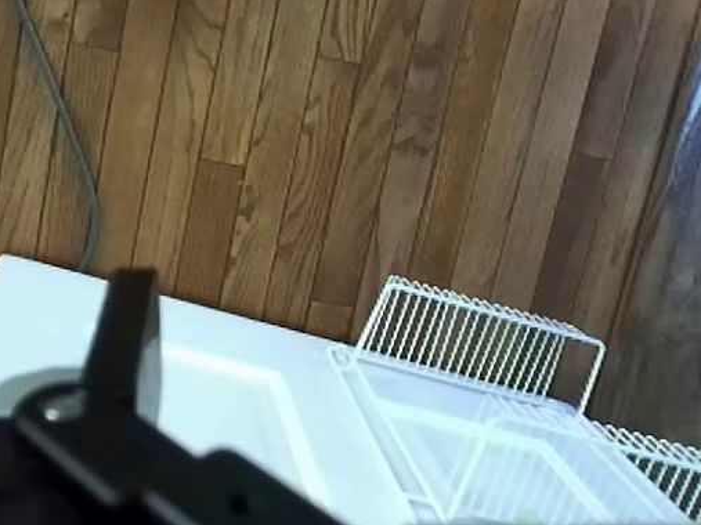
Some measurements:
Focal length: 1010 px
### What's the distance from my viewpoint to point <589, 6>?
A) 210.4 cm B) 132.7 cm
B) 132.7 cm

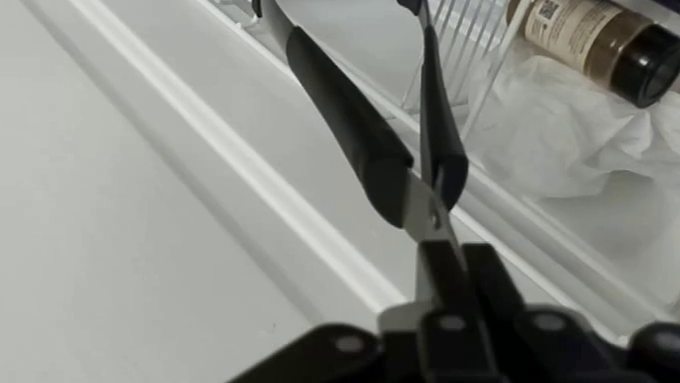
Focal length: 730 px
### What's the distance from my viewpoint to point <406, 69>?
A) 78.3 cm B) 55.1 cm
B) 55.1 cm

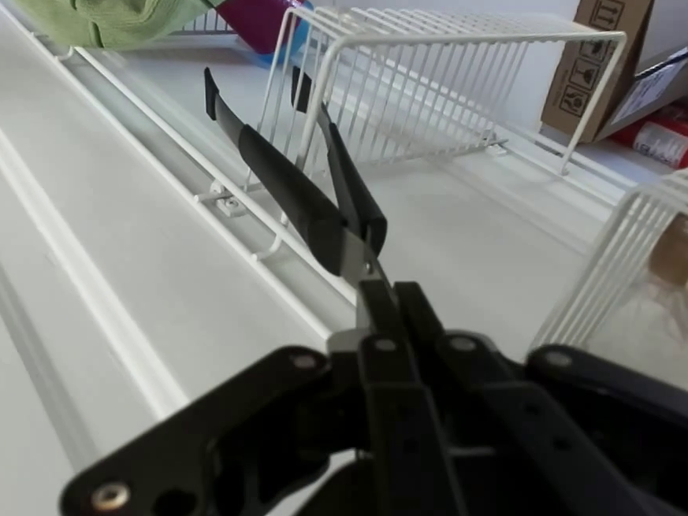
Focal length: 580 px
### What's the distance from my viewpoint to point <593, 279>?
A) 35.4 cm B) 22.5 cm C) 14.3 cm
B) 22.5 cm

